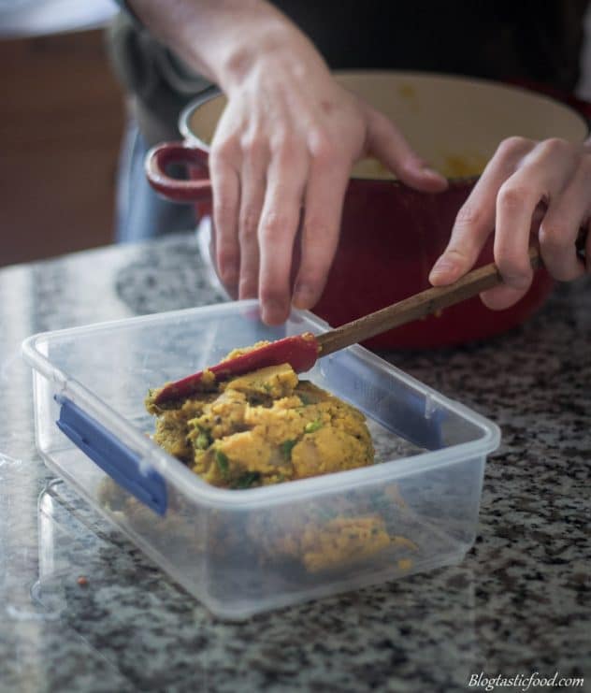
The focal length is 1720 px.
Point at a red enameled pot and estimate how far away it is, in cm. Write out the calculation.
Location: (393, 207)
Opposite edges: (165, 195), (583, 136)
Size in the image = √((583 - 165)² + (195 - 136)²) = 422 px
Physical size ≈ 26.1 cm
Depth = focal length × physical size / size in the image = 1720 × 26.1 / 422 = 106.4 cm
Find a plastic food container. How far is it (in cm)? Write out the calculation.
Location: (270, 517)
Opposite edges: (35, 401), (476, 521)
Size in the image = √((476 - 35)² + (521 - 401)²) = 457 px
Physical size ≈ 21.7 cm
Depth = focal length × physical size / size in the image = 1720 × 21.7 / 457 = 81.7 cm
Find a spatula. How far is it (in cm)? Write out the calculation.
Location: (342, 334)
Opposite edges: (154, 398), (539, 261)
Size in the image = √((539 - 154)² + (398 - 261)²) = 409 px
Physical size ≈ 20.9 cm
Depth = focal length × physical size / size in the image = 1720 × 20.9 / 409 = 87.9 cm
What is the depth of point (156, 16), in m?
1.15
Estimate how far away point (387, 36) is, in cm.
123.6
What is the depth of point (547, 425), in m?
0.98
